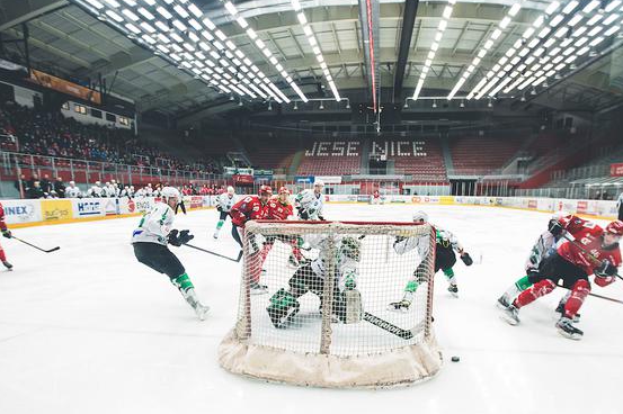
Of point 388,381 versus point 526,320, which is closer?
point 388,381

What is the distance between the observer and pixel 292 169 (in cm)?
3651

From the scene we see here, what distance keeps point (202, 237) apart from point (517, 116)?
116 ft

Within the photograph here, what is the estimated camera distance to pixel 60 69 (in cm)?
2230

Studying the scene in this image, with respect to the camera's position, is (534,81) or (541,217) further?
(534,81)

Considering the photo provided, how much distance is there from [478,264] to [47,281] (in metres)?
6.88

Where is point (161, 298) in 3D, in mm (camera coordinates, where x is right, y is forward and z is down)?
(-1848, 4058, 1156)

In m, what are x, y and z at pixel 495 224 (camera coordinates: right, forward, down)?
(7.23, 12.11, 0.71)

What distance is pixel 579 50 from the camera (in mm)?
16047

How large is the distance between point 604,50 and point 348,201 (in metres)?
18.1

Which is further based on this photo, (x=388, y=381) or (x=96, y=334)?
(x=96, y=334)

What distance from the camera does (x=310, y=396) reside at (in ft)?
6.57

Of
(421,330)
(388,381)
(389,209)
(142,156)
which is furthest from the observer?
(142,156)

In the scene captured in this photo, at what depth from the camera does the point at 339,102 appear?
32.9 metres

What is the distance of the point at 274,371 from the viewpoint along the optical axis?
2174mm

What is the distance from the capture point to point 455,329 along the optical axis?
9.89ft

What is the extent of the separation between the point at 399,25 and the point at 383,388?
1981 cm

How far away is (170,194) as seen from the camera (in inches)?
146

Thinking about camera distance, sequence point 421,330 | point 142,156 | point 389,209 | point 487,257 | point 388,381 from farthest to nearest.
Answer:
point 142,156
point 389,209
point 487,257
point 421,330
point 388,381

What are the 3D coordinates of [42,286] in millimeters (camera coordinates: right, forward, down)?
(-3701, 4626, 1117)

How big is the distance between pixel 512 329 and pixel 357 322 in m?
1.61

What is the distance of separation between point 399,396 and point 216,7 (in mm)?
17407

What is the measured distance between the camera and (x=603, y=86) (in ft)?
72.9
